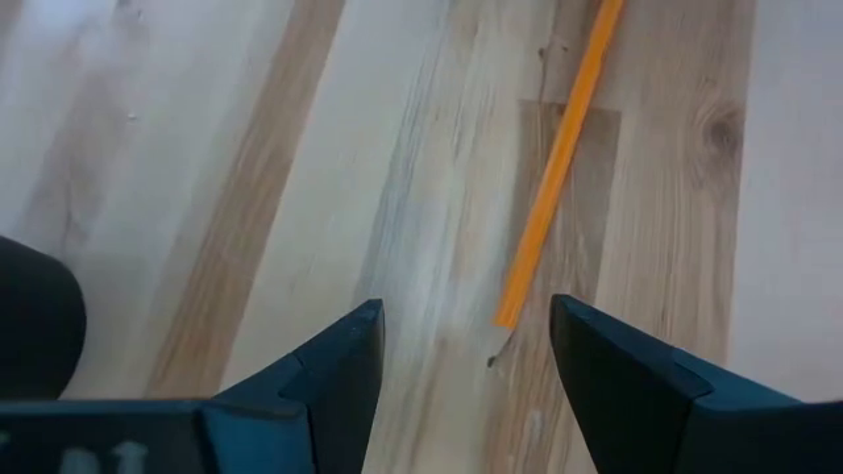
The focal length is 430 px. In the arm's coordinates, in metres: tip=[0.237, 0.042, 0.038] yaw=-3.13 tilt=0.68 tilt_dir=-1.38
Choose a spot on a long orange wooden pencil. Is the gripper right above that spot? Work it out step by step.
Long orange wooden pencil: pixel (528, 254)
Spot straight below the gripper: (473, 335)
Gap right in the image ≈ 0.021 m
Gap up in the image ≈ 0.029 m
Image right, in the arm's axes = (cos(yaw), sin(yaw)) = (cos(-3.13), sin(-3.13)) = (-1.000, -0.012)
Image up, in the arm's axes = (-sin(yaw), cos(yaw)) = (0.012, -1.000)
Move = gap right × image right + gap up × image up = 0.021 × (-1.000, -0.012) + 0.029 × (0.012, -1.000) = (-0.021, -0.029) m
Goal = tip + move = (0.237, 0.042) + (-0.021, -0.029) = (0.216, 0.013) m
Distance to move = √((-0.021)² + (-0.029)²) = 0.036 m
Lined up (within 0.02 m)? 0.036 ≥ 0.02, so no
